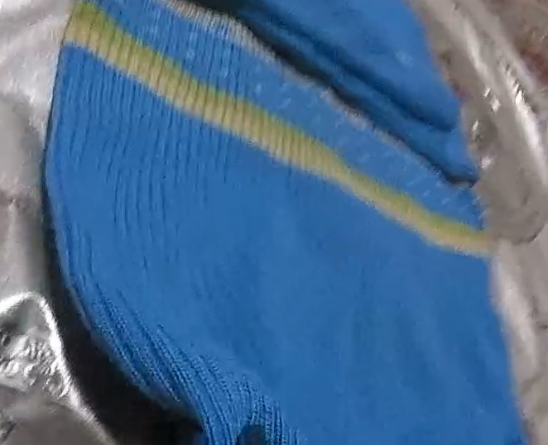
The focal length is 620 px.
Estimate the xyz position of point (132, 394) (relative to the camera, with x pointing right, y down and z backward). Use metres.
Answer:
(-0.044, 0.053, -0.182)

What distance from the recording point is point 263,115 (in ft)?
1.006

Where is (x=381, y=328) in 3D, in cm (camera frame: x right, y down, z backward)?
(5.4, 5.2, -30.2)

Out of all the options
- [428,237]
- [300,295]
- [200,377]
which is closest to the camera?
[200,377]

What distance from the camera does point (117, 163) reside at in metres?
0.228

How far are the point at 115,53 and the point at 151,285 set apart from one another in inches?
4.40

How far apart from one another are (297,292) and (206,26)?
0.474ft

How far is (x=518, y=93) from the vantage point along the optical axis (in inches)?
29.23

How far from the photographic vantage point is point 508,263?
1.556 ft

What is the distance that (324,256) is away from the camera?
0.967 feet

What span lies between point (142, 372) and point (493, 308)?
1.022 feet

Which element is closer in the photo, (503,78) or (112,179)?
(112,179)

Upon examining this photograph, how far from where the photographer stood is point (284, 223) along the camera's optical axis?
0.284 metres

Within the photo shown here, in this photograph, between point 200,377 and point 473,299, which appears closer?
point 200,377

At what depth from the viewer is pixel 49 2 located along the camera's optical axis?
0.248m

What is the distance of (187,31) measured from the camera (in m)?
0.293

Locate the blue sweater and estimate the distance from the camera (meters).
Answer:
[269, 249], 0.268 meters

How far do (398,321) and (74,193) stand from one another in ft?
0.606
